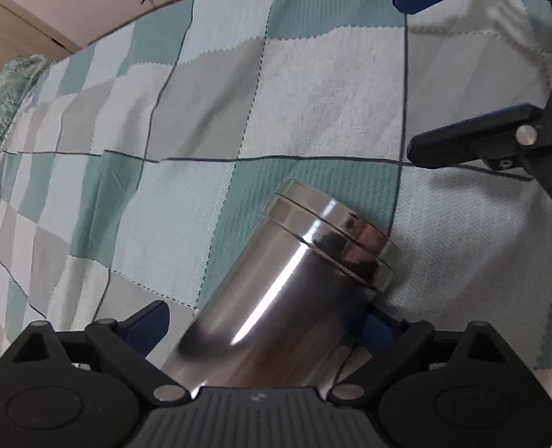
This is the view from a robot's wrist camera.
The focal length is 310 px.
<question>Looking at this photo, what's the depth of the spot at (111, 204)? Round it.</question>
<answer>23cm, roughly.</answer>
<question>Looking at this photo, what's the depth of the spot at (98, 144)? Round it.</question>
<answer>25cm, roughly.</answer>
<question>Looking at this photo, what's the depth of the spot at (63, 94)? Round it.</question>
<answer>35cm, roughly.</answer>
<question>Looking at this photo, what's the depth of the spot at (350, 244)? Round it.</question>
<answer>10cm, roughly.</answer>
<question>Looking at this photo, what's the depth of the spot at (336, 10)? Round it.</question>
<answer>17cm, roughly.</answer>
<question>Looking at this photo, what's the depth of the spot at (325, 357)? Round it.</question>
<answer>11cm, roughly.</answer>
